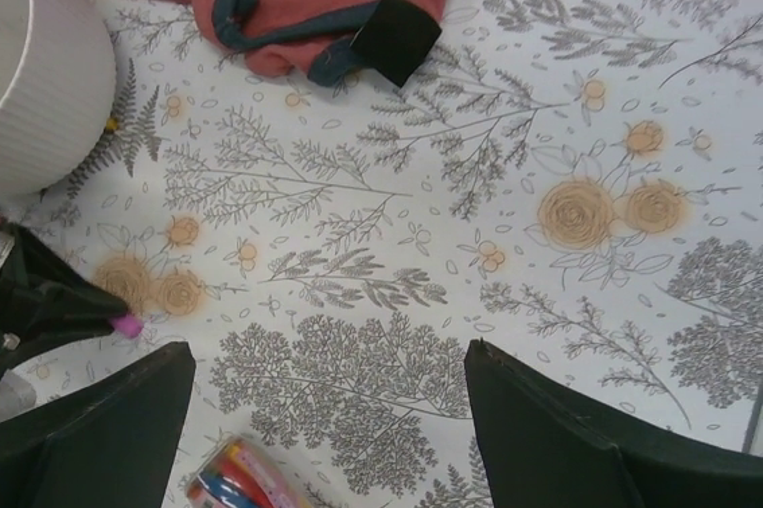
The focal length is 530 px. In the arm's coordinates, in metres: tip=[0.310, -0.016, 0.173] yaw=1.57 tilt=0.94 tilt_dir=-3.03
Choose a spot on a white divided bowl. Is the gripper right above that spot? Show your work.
White divided bowl: pixel (3, 105)
Spot straight below the gripper: (376, 334)
Offset right in the image ~ -0.167 m
Offset up in the image ~ 0.110 m
Image right, in the arm's axes = (cos(yaw), sin(yaw)) = (cos(1.57), sin(1.57)) = (0.001, 1.000)
Image up, in the arm's axes = (-sin(yaw), cos(yaw)) = (-1.000, 0.001)
Move = offset right * image right + offset up * image up = -0.167 * (0.001, 1.000) + 0.110 * (-1.000, 0.001) = (-0.110, -0.167) m
Target = tip + move = (0.310, -0.016) + (-0.110, -0.167) = (0.200, -0.183) m
Length of the move = sqrt((-0.110)**2 + (-0.167)**2) = 0.200 m
Lined up (within 0.02 m)? 0.200 >= 0.02, so no
